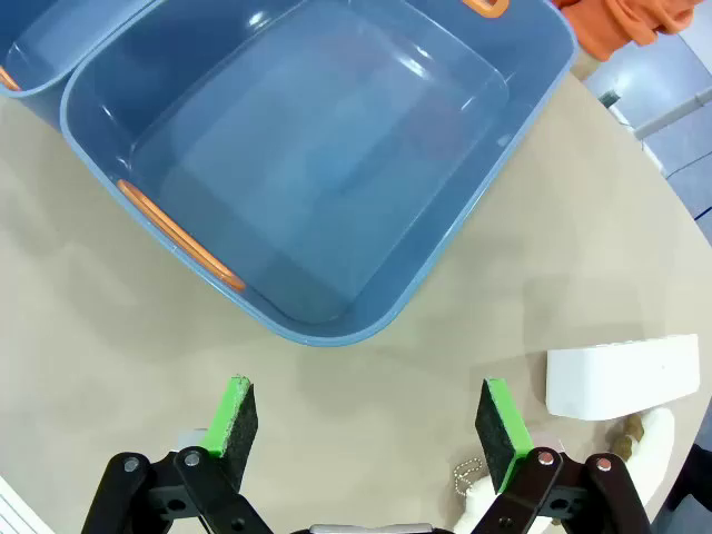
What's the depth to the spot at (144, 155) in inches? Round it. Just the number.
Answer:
9
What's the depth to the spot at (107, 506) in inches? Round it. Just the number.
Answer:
3
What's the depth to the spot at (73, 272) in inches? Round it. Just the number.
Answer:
9
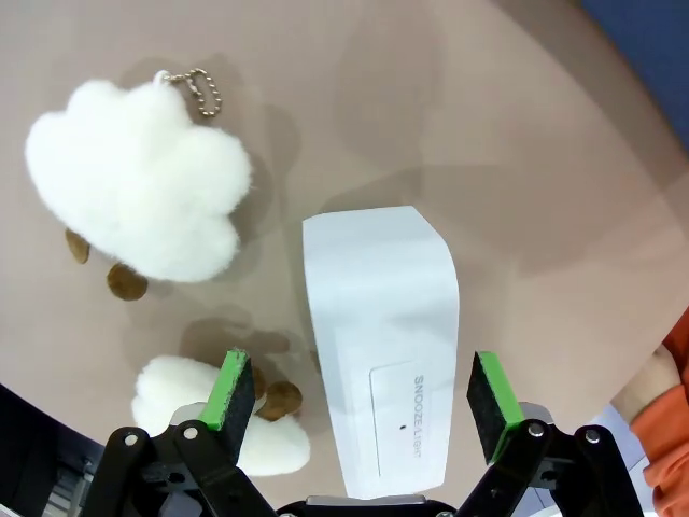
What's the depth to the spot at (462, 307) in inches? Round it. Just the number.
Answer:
8
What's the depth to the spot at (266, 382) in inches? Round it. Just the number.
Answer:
8
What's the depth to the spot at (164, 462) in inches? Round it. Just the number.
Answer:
3
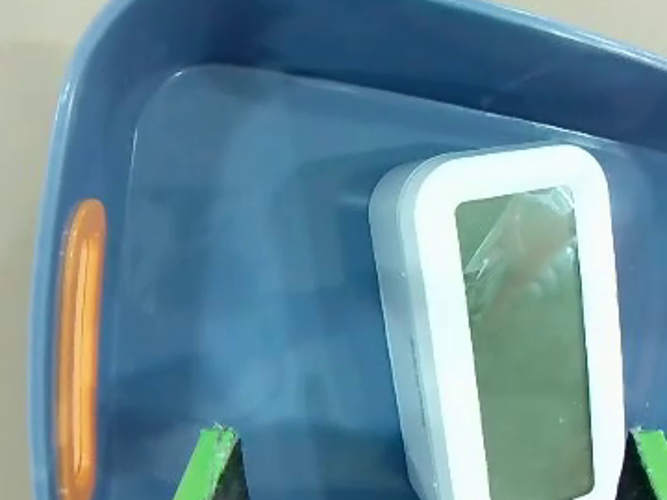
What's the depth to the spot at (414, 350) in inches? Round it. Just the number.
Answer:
8
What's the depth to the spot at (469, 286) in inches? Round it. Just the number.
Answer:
8
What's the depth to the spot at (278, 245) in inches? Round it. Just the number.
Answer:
9
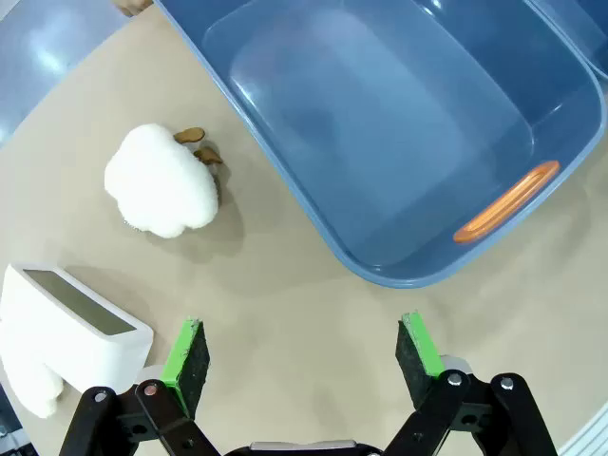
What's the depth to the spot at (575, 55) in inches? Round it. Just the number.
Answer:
6
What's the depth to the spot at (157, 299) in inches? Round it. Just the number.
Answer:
10
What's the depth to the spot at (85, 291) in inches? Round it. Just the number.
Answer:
10
